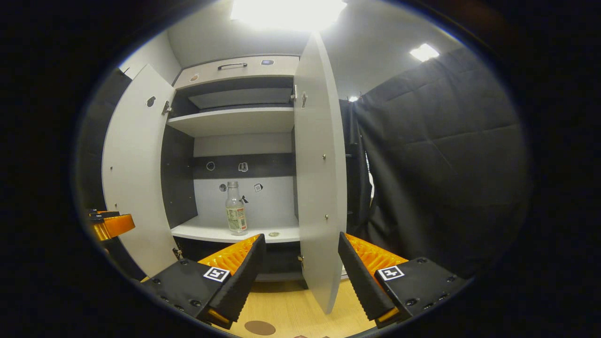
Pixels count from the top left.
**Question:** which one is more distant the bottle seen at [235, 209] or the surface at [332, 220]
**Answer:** bottle seen at [235, 209]

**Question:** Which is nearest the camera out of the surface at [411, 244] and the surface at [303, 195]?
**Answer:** surface at [303, 195]

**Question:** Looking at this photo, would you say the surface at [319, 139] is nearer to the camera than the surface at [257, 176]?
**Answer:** yes

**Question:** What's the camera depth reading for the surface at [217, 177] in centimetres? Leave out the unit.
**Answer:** 58.3

